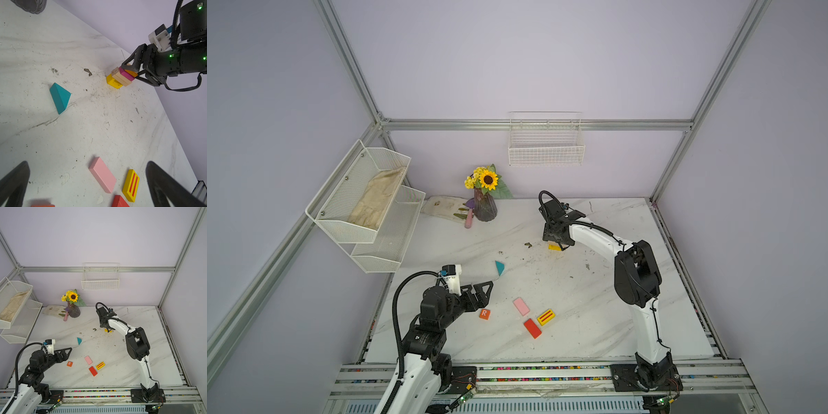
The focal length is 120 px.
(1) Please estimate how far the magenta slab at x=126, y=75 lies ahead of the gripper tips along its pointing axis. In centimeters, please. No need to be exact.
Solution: 32 cm
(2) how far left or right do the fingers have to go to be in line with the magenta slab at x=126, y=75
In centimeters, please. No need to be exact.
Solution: right 13 cm
